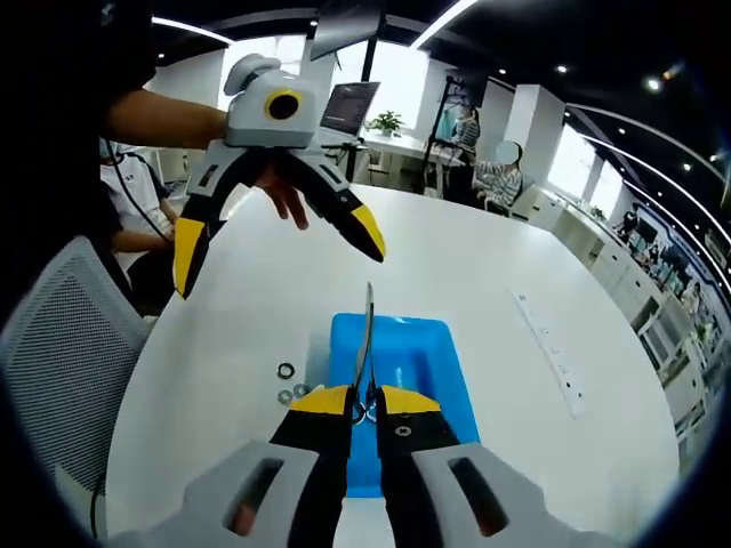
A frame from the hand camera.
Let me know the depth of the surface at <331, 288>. 33.9 centimetres
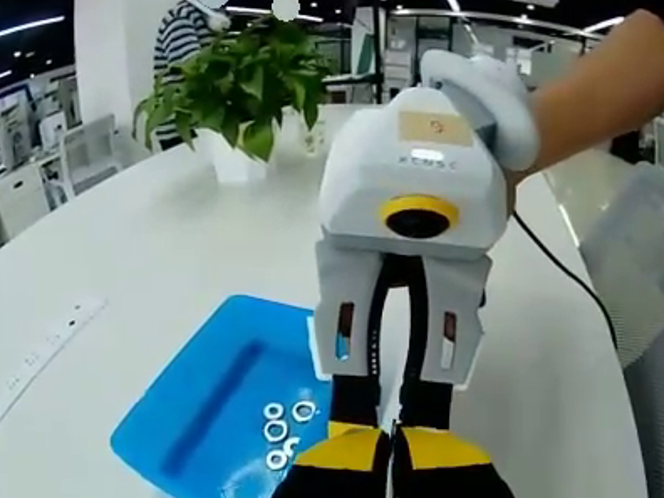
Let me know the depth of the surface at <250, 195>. 64.3 centimetres
